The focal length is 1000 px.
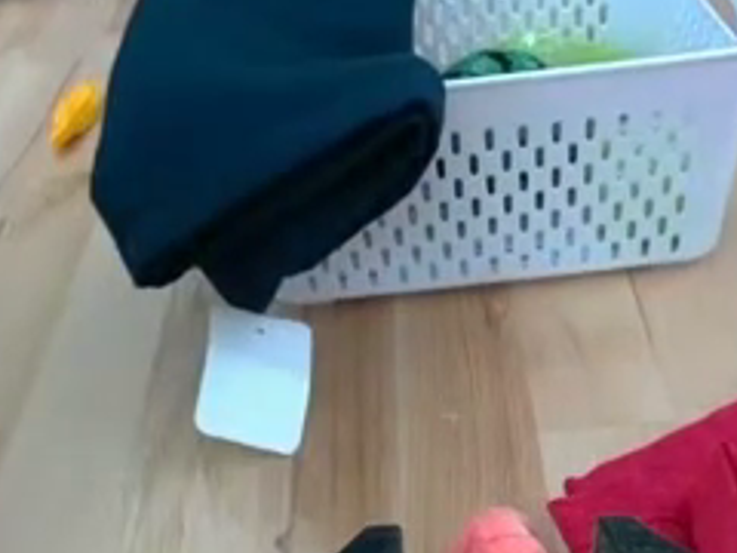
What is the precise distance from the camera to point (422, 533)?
0.283 metres

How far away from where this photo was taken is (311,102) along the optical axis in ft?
0.989

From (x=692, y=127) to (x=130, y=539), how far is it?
0.221 metres

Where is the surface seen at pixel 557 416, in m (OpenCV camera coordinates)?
(0.061, 0.045, 0.317)

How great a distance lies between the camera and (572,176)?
1.113 feet

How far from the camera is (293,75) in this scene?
311mm

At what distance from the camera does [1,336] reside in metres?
0.389

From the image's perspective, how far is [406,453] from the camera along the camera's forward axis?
311mm

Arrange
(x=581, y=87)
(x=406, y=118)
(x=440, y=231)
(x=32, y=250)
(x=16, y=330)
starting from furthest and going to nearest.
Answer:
(x=32, y=250), (x=16, y=330), (x=440, y=231), (x=581, y=87), (x=406, y=118)

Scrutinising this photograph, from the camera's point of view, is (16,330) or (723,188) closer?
(723,188)

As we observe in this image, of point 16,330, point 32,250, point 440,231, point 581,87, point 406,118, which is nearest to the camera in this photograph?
point 406,118

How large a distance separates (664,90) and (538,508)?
0.138 m

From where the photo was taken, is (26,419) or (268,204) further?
(26,419)

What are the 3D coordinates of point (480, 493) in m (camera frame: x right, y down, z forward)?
(0.034, 0.065, 0.293)

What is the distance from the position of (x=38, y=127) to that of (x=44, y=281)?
0.511 ft

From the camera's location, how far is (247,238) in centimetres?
31.5

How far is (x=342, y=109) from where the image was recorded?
0.966 ft

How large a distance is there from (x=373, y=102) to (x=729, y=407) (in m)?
0.143

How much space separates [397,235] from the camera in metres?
0.356

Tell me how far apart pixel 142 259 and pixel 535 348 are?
13.6 centimetres

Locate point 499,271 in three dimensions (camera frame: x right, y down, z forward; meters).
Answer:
(0.048, -0.001, 0.367)

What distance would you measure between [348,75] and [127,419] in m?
0.138

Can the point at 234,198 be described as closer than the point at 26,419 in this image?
Yes
